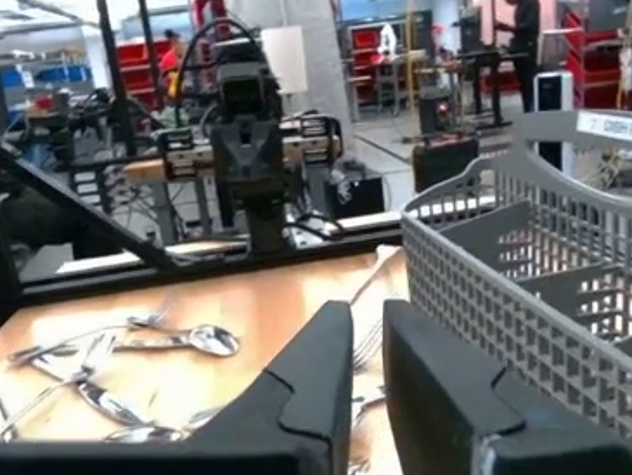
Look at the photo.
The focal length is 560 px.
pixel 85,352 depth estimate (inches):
22.4
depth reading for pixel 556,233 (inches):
17.3
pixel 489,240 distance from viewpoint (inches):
18.1
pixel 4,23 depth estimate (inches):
148.4
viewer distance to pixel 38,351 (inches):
23.0
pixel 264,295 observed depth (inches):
26.1
